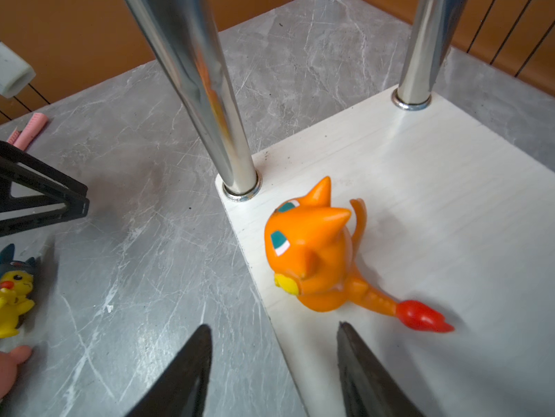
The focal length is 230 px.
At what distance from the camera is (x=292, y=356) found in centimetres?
12.2

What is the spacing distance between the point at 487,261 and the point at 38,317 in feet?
1.180

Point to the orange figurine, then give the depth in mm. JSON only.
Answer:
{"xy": [309, 252], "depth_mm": 87}

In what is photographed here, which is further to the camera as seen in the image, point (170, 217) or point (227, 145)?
point (170, 217)

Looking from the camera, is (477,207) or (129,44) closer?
(477,207)

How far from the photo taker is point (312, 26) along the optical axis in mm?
408

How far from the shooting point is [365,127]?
0.190m

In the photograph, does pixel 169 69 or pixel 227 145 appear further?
pixel 227 145

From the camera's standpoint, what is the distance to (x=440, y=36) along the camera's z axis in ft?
0.511

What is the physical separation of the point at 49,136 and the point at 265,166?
39.5 cm

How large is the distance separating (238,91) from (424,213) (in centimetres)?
30.0

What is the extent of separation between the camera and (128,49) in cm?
43.0

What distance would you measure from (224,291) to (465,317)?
0.168 meters

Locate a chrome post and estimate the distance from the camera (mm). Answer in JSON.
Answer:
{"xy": [216, 109], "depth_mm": 118}

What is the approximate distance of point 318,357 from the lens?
0.396ft

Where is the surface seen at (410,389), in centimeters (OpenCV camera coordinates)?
(6.1, 7.7, 11.1)

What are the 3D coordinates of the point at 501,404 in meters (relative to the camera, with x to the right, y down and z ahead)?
(0.097, 0.079, 0.105)

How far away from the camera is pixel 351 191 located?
164mm

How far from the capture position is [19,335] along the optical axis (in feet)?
0.703
